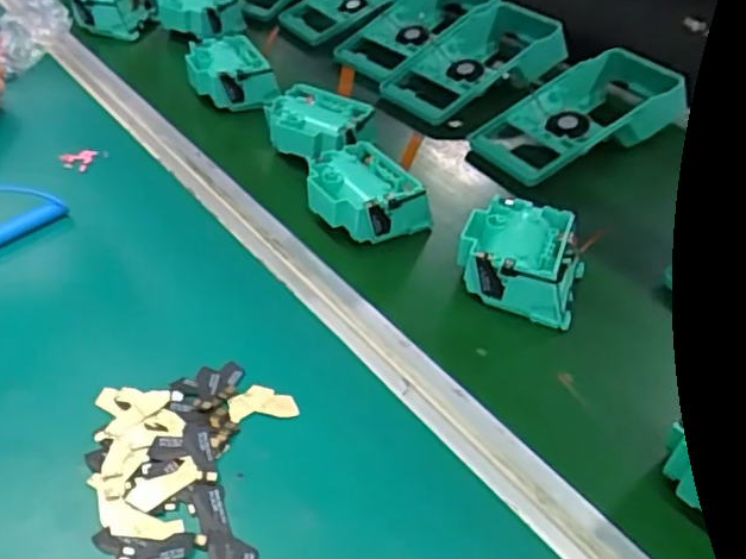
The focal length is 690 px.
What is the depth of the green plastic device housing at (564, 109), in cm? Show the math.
Edge pixels: (475, 164), (679, 75)
Real size ≈ 19.4 cm
Size in the image = sqrt((679 - 475)^2 + (164 - 75)^2) = 223 px
Distance from the camera = focal length * real size / size in the image = 690 * 19.4 / 223 = 60.0 cm
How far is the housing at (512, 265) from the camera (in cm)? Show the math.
Edge pixels: (458, 244), (582, 275)
Real size ≈ 8.5 cm
Size in the image = sqrt((582 - 458)^2 + (275 - 244)^2) = 128 px
Distance from the camera = focal length * real size / size in the image = 690 * 8.5 / 128 = 45.8 cm
